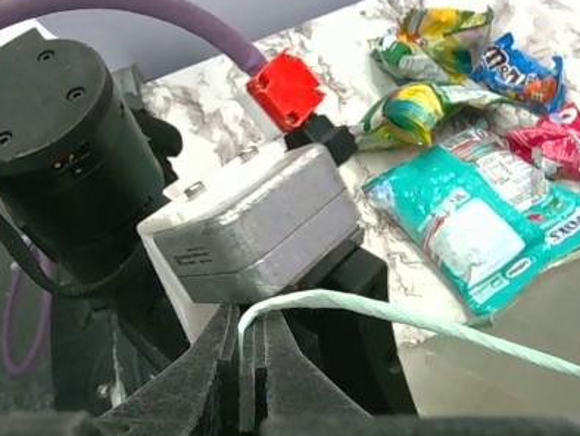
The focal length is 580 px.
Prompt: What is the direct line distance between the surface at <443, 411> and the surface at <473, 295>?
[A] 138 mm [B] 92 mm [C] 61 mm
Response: [B] 92 mm

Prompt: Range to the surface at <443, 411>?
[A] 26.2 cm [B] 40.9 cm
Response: [B] 40.9 cm

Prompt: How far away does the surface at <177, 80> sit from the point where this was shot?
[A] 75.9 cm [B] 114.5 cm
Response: [A] 75.9 cm

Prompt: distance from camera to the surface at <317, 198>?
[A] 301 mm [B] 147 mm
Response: [B] 147 mm

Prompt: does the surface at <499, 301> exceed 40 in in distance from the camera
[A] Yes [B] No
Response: [B] No

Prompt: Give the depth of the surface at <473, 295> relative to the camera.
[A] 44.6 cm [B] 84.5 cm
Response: [A] 44.6 cm

